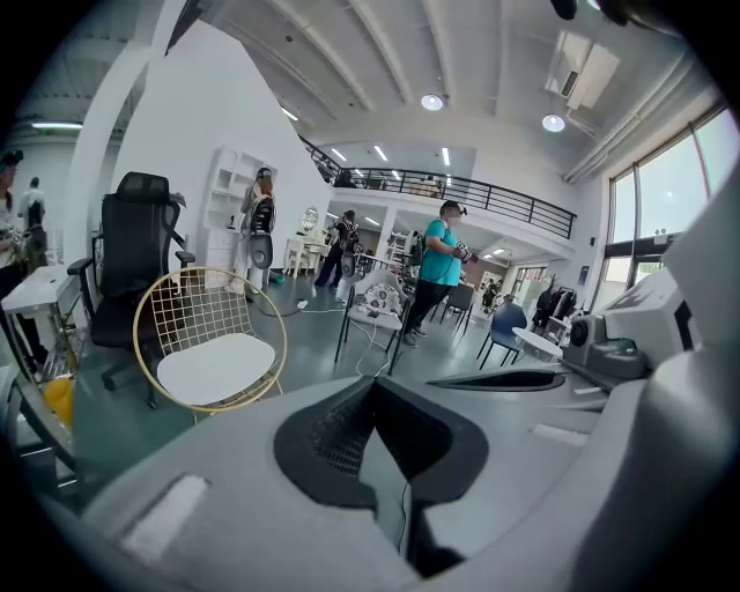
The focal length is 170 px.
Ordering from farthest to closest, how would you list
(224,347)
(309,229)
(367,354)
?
1. (309,229)
2. (367,354)
3. (224,347)

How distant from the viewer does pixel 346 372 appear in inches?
50.15

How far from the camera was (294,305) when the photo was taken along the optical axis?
6.942 ft

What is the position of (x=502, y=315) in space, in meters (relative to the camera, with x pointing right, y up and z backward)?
(1.558, -0.284, -1.817)

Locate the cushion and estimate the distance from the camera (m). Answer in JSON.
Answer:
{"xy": [217, 367], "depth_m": 0.445}

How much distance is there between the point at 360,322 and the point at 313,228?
316.2 centimetres

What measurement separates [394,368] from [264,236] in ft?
6.394

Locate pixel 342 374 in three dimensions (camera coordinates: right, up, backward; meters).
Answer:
(-0.226, -0.630, -1.252)

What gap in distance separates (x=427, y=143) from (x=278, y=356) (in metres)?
6.473

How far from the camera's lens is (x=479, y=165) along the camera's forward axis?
13.207 ft

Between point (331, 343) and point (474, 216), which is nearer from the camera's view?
point (331, 343)

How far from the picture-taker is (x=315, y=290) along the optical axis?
2.838 m

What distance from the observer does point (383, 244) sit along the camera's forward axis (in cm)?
506.1

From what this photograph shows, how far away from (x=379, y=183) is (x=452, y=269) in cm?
465.4

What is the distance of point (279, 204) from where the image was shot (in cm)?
267.8

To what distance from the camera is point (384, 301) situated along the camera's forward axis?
1603 millimetres

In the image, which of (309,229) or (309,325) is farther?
(309,229)

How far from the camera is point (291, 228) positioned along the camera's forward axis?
3.152 m
